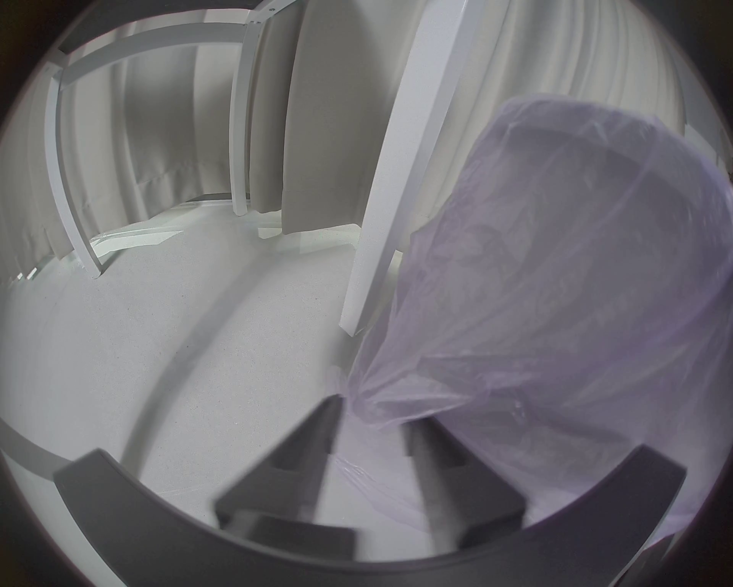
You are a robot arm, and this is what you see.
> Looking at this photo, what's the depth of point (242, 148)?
about 29 centimeters
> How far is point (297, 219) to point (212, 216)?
about 25 centimeters
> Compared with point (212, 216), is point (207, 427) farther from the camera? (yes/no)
no
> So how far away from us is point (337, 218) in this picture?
about 36 centimeters
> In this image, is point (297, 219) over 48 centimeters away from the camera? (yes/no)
no
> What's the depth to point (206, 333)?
about 19 centimeters
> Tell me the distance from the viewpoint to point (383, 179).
about 12 centimeters
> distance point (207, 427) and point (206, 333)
about 11 centimeters
